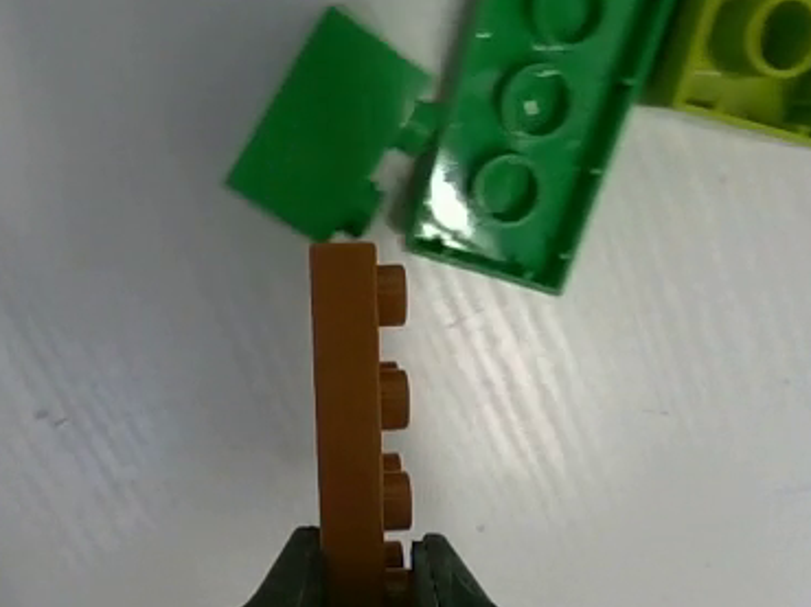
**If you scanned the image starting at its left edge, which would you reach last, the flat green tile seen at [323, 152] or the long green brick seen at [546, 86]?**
The long green brick

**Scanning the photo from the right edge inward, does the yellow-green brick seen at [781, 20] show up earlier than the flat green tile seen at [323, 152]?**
Yes

